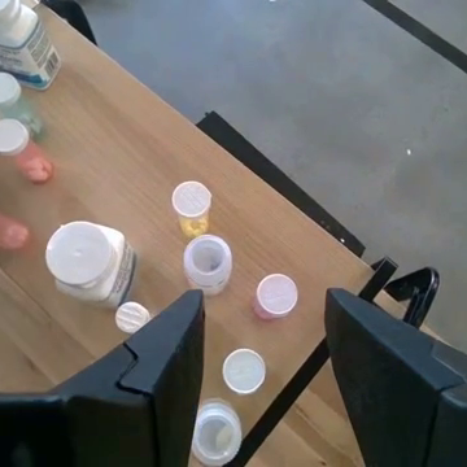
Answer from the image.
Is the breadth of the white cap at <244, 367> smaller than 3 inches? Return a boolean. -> True
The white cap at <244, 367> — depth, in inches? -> 11.0 inches.
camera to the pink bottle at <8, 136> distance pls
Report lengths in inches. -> 11.7 inches.
